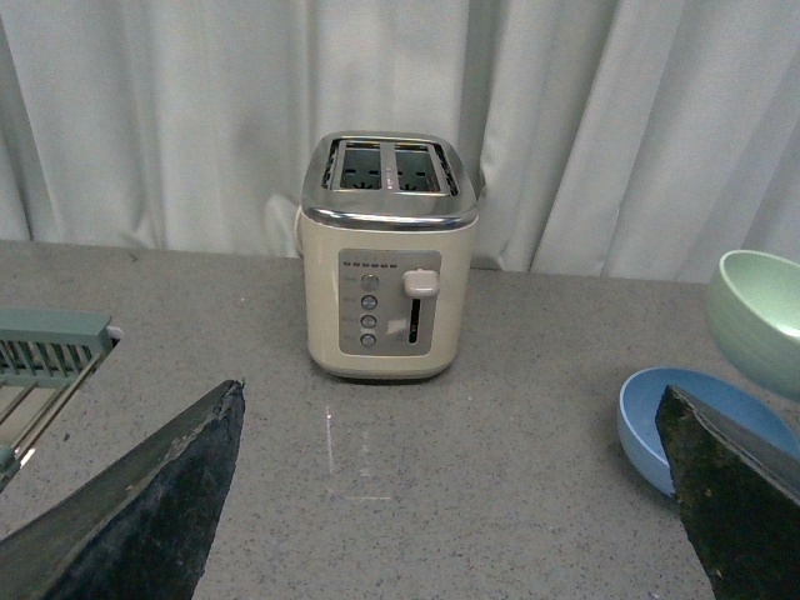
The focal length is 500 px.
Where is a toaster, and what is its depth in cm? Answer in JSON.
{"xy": [388, 215], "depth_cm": 39.3}
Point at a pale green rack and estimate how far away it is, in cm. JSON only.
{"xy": [51, 349], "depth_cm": 55.8}
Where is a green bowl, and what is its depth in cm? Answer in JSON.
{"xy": [754, 290], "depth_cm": 41.6}
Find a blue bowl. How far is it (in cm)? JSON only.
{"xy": [643, 390], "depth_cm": 44.9}
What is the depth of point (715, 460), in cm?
8.1
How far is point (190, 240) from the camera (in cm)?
70.2
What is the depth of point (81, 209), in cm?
67.2
